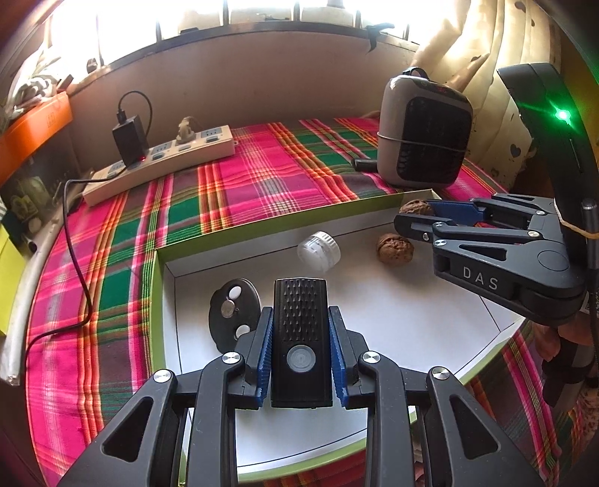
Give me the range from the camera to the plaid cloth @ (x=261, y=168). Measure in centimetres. Around 26.4 cm
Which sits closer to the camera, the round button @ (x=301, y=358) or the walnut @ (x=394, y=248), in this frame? The round button
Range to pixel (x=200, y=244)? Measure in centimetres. Around 14.8 cm
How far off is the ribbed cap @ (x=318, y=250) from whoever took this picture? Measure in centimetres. Around 14.9 cm
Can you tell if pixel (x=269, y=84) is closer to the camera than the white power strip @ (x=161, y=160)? No
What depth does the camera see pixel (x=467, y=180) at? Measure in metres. Around 0.283 m
